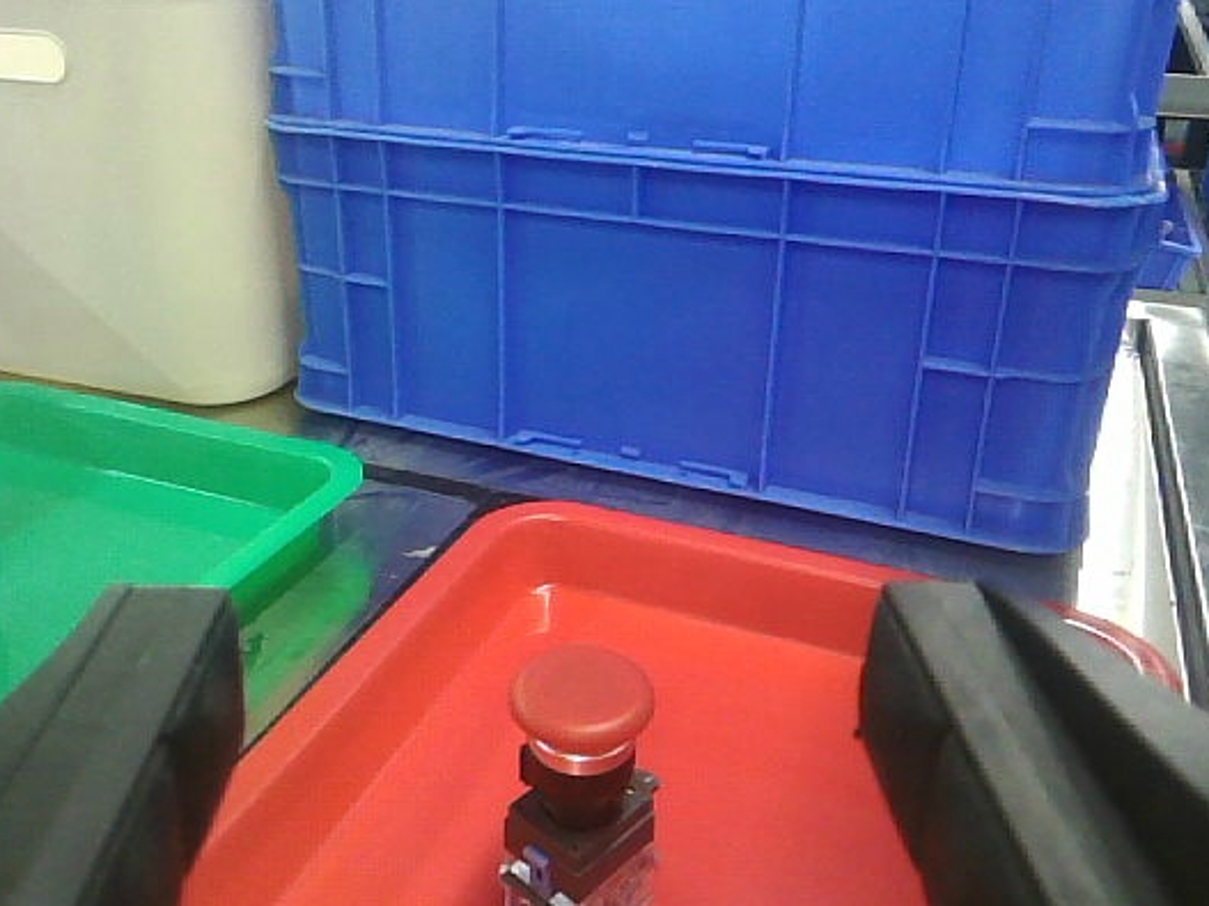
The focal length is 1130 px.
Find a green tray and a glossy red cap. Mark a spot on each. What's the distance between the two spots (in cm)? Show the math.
Green tray: pixel (44, 496), depth ≈ 55.6 cm
Glossy red cap: pixel (579, 698), depth ≈ 29.5 cm
Gap across the image ≈ 25.8 cm
Depth gap = 55.6 - 29.5 = 26.1 cm
Straight-line distance = √(gap across the image² + depth gap²) = √(25.8² + 26.1²) = 36.7 cm
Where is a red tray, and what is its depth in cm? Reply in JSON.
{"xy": [356, 836], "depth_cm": 35.2}
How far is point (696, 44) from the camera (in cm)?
48.9
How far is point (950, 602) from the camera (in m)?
0.112
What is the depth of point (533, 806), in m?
0.311
